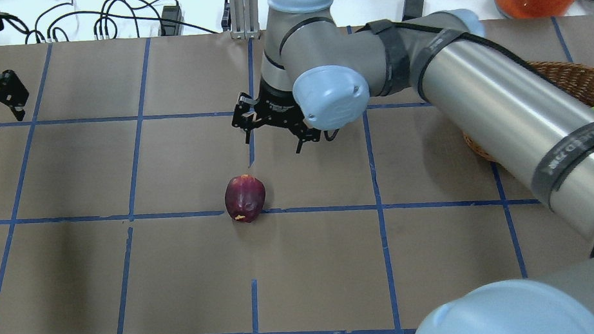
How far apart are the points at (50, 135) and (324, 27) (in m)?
0.702
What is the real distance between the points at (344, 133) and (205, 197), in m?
0.322
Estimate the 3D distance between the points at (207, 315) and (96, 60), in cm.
68.2
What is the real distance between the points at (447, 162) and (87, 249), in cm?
73.4
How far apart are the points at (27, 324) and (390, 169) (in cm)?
75.1
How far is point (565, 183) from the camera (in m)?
0.336
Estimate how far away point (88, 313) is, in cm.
82.1
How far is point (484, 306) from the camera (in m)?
0.234
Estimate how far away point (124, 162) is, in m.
0.947
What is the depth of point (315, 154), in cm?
93.5
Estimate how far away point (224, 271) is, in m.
0.836
